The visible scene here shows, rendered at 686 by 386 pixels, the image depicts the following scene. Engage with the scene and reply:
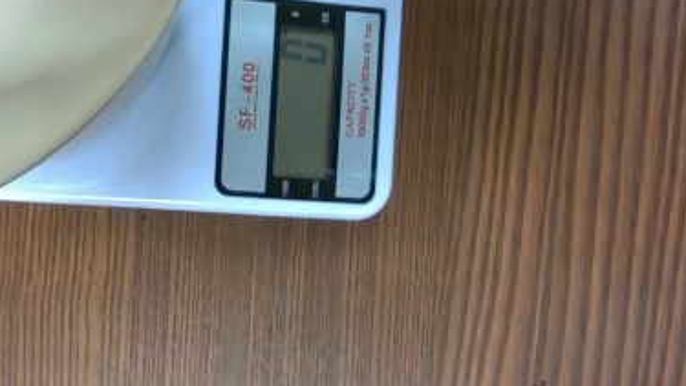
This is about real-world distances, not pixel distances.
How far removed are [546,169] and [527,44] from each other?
48 mm

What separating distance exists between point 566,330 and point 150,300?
15.9 cm

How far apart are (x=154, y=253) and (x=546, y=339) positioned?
6.03 inches

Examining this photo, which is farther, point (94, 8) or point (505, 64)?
point (505, 64)

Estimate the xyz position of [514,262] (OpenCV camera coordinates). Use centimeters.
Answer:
(6.4, 2.7, 23.7)

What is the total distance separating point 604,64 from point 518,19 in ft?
0.123

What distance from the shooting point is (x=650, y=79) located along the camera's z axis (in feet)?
0.803

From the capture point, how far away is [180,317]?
0.215m

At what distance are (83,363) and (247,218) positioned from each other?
82 millimetres

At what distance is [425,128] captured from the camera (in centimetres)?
23.0

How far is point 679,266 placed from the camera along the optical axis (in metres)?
0.248

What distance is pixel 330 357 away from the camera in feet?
0.738

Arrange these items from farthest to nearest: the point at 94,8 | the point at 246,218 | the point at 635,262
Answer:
the point at 635,262
the point at 246,218
the point at 94,8

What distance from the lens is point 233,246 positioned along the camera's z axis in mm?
218

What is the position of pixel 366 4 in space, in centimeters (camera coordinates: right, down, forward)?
(0.7, -6.5, 21.0)

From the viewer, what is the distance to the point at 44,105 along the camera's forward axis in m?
0.153

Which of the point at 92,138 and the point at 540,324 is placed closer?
the point at 92,138

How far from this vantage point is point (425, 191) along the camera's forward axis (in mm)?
231

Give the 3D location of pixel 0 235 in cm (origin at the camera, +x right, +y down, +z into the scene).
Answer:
(-12.7, 1.6, 20.4)

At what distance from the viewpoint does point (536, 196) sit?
0.780 feet

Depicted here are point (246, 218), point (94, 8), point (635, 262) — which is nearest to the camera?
point (94, 8)

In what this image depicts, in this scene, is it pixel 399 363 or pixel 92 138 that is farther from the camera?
pixel 399 363

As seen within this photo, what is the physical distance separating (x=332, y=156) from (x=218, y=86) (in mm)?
45
